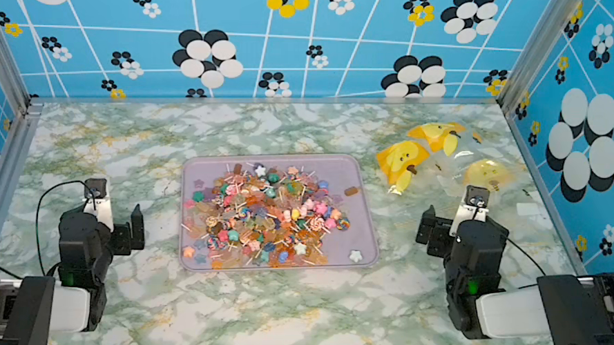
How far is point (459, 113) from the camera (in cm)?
120.4
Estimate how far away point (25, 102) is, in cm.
125.3
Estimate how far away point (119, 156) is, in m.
1.130
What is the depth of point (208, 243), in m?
0.981
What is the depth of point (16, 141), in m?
1.199
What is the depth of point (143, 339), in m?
0.877
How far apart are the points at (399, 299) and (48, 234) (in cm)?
67.9
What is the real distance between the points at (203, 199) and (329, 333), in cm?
34.9
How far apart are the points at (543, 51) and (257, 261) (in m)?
0.777
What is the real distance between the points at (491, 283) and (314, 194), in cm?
37.3
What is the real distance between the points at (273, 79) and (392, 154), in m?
0.345
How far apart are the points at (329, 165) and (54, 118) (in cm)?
64.9
